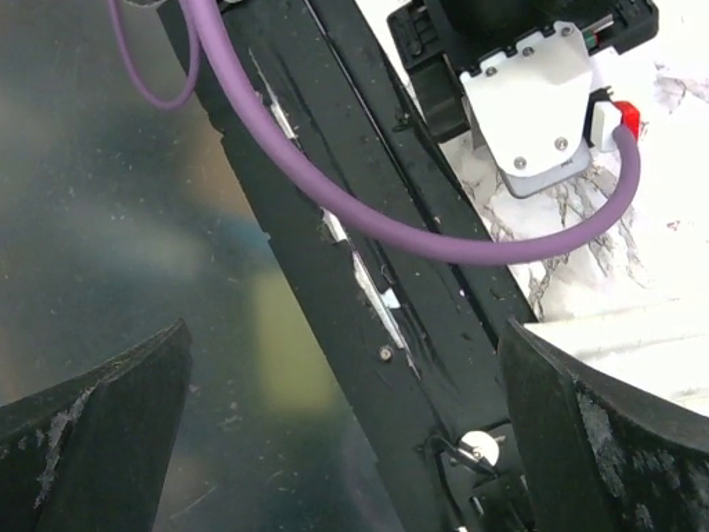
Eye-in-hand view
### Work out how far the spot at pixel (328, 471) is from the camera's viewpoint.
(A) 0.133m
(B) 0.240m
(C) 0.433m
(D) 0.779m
(C) 0.433m

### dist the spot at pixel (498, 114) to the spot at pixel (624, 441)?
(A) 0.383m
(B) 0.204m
(B) 0.204m

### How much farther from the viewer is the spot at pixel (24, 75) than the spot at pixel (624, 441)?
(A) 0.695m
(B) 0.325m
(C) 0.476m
(C) 0.476m

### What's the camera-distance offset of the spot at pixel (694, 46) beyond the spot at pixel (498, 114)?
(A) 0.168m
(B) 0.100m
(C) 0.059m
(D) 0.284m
(B) 0.100m

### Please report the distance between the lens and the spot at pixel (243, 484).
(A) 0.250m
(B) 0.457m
(B) 0.457m

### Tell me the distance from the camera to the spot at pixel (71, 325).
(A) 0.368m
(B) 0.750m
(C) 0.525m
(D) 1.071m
(C) 0.525m

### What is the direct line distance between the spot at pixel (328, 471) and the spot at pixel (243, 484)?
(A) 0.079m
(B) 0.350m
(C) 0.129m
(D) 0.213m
(A) 0.079m

